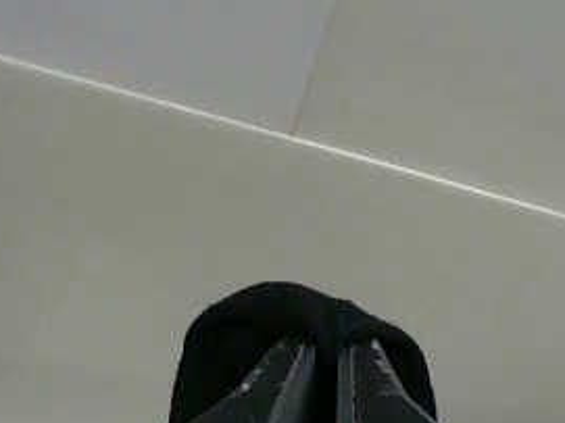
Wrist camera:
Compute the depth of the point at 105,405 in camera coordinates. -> 77.3 cm
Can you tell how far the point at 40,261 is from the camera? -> 71.0 cm
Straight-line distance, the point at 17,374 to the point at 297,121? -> 33.6 cm
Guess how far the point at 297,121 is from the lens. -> 74.3 cm
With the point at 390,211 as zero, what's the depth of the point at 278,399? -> -69.2 cm
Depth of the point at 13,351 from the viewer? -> 72.9 cm
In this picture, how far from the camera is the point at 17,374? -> 73.7 cm
